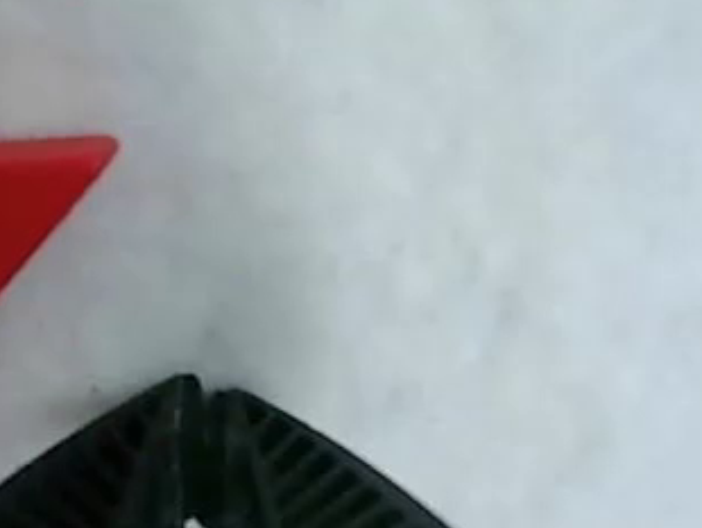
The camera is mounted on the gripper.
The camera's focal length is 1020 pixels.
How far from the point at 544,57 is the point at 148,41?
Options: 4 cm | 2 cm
4 cm
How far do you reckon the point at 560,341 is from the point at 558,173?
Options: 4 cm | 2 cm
2 cm
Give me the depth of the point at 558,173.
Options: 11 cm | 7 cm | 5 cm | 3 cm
11 cm
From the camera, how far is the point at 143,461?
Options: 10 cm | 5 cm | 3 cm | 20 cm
10 cm
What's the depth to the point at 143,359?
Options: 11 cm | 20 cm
11 cm
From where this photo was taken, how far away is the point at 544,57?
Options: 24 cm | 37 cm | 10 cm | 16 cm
10 cm
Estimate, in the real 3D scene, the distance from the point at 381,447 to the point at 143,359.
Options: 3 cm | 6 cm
3 cm
